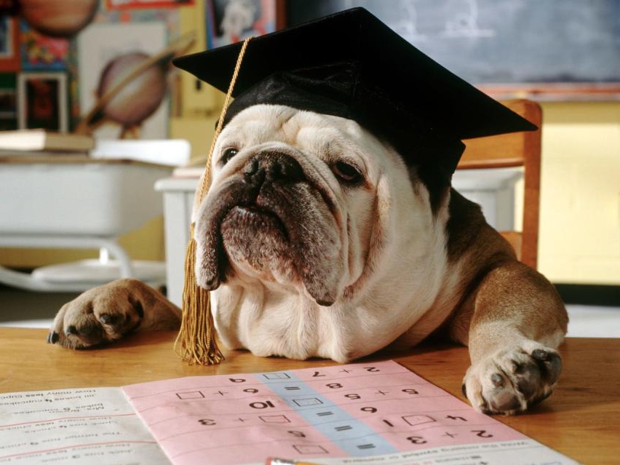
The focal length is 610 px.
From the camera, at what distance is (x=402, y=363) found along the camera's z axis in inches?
27.8

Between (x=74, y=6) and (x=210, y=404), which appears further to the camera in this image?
(x=74, y=6)

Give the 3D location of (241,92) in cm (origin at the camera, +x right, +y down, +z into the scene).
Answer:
(-9, -18, 79)

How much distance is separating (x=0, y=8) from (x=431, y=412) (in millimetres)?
4604

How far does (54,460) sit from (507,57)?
3.41 metres

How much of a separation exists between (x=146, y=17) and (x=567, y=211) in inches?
112

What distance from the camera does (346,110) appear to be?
26.0 inches

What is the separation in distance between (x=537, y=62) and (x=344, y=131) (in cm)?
308

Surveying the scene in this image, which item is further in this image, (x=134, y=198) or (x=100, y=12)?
(x=100, y=12)

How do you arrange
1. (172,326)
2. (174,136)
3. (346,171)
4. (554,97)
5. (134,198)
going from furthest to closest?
(174,136) > (554,97) > (134,198) > (172,326) > (346,171)

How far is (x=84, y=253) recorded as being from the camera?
4.15 m

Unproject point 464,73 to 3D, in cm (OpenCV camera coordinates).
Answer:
(88, -91, 347)

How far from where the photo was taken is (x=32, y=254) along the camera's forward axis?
4160 millimetres

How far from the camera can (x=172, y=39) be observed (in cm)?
395

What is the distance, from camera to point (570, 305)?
3.32 meters

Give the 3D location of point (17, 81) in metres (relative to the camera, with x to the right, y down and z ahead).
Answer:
(-1.99, -1.03, 4.21)

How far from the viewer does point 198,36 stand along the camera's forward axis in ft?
12.8

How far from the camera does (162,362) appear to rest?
714mm

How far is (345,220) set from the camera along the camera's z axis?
25.9 inches

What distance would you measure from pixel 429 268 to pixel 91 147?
5.16ft

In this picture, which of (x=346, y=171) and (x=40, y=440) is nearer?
(x=40, y=440)

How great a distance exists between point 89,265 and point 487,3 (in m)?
2.50

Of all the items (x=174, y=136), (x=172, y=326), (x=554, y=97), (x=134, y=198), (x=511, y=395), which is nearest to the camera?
(x=511, y=395)
